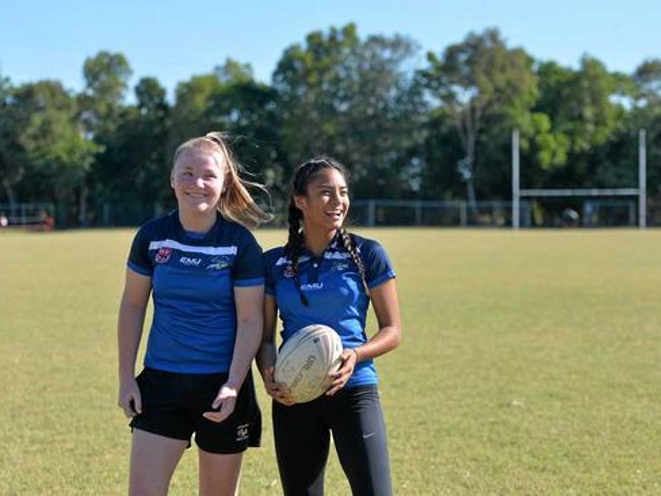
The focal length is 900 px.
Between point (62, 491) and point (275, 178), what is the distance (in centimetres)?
6516

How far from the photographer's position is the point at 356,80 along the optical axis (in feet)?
223

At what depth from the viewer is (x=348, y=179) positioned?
13.0ft

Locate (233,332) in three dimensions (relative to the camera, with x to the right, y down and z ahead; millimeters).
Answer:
(-396, 347, 3678)

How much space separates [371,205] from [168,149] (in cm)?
1762

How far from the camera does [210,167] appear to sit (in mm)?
3696

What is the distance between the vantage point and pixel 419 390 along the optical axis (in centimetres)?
797

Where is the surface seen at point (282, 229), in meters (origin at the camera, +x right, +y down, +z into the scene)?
(-2.98, -1.13, 55.65)

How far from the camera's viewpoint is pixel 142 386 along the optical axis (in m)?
3.72

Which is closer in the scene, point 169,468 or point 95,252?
point 169,468

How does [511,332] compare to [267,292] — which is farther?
[511,332]

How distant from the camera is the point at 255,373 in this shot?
8.90 meters

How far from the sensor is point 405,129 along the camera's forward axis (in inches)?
2636

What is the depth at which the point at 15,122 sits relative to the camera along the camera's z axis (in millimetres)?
72044

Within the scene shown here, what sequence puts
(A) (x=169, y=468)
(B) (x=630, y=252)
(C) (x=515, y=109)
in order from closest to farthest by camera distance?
(A) (x=169, y=468)
(B) (x=630, y=252)
(C) (x=515, y=109)

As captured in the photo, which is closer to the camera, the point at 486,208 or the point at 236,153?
the point at 236,153

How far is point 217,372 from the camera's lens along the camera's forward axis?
3653 mm

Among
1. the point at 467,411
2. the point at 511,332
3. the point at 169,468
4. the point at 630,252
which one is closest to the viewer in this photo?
the point at 169,468

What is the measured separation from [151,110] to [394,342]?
75.9 metres

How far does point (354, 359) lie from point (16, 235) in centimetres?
5325

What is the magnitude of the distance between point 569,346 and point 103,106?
236ft

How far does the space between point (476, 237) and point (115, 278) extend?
25.8 metres

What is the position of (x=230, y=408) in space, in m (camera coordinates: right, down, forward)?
(-0.40, 0.64, 3.57)
